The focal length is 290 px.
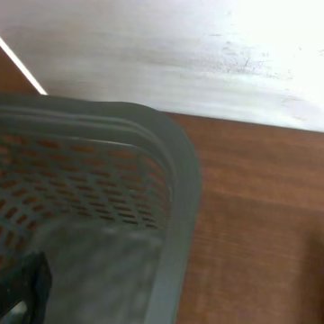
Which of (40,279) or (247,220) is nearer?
(40,279)

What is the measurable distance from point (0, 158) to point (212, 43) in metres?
0.307

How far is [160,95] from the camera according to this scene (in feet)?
1.801

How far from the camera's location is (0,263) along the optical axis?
16.36 inches

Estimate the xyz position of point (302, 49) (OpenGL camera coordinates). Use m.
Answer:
(0.190, 0.151, -0.374)

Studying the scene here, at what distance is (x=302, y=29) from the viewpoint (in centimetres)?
34.7

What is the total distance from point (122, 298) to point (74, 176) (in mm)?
187

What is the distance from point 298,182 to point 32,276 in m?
0.460

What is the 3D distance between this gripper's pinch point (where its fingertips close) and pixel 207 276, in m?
0.362

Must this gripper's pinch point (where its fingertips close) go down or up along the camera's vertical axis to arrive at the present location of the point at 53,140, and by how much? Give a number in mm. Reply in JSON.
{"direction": "up", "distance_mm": 53}

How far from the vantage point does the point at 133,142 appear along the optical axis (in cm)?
24.1

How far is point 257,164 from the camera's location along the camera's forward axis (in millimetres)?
495

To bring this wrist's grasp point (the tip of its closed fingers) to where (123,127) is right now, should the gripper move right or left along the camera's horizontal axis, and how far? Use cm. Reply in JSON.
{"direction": "left", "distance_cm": 3.9}

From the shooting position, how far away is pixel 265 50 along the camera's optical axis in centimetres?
39.4

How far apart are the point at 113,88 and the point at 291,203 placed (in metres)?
0.384

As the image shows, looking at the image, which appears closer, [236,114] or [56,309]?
[56,309]

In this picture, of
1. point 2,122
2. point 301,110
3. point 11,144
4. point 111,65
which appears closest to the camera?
point 2,122

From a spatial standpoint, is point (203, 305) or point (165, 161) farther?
point (203, 305)

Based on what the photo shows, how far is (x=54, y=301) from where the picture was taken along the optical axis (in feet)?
1.379

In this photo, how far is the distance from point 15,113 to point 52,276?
0.275m

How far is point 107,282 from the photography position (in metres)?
0.418

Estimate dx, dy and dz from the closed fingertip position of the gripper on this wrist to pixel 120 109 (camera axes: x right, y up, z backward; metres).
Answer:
(-0.042, 0.075, -0.140)

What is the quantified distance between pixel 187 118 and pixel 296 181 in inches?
9.19

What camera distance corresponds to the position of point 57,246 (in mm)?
455

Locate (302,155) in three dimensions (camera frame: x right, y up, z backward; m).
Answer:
(0.246, 0.012, -0.488)

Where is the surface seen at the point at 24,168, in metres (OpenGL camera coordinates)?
(-0.154, -0.008, -0.351)

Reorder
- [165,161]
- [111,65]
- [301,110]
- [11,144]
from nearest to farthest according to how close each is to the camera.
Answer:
[165,161], [11,144], [301,110], [111,65]
